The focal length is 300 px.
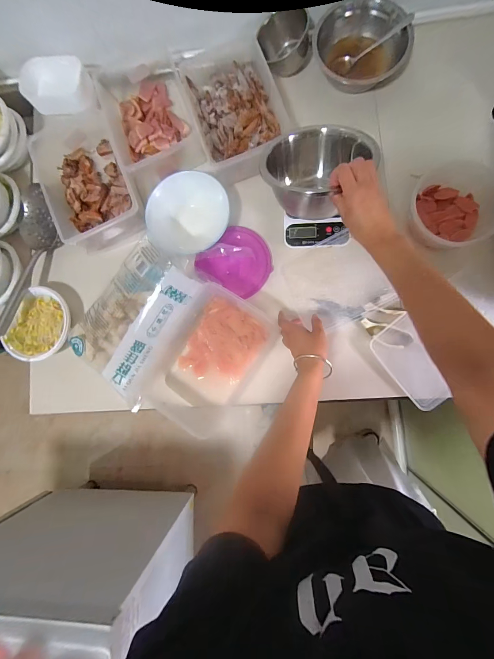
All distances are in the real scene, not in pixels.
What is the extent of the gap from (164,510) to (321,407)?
107.8 cm

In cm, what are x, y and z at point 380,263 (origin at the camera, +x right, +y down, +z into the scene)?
(19.3, -9.6, 43.4)

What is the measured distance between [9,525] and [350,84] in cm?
186.0

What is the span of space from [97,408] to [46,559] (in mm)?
1022

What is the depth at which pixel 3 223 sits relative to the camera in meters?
0.667

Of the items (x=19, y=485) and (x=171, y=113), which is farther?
(x=19, y=485)

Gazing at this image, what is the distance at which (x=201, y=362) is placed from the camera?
62.2 cm

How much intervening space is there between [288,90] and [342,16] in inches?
5.90

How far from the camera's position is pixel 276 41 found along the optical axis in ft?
2.090

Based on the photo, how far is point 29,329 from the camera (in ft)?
2.122

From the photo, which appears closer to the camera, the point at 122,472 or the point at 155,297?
the point at 155,297

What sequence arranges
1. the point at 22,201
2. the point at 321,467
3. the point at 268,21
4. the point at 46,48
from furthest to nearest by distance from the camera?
the point at 46,48
the point at 22,201
the point at 268,21
the point at 321,467

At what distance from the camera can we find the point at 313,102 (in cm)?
68.9

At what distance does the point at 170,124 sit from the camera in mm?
684

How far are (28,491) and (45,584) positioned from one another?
387 millimetres

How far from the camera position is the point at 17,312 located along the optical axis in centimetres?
64.4

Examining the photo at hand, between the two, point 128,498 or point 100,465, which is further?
point 128,498

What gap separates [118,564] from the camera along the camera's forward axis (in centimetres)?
149.0

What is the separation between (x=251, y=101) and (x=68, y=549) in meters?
1.863

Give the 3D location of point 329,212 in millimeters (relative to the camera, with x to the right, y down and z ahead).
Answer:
(144, -203, 519)

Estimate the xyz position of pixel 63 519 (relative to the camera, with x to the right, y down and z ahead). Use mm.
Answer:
(-849, 880, 1390)

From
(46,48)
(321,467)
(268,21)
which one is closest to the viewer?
(321,467)

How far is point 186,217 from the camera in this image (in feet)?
2.089
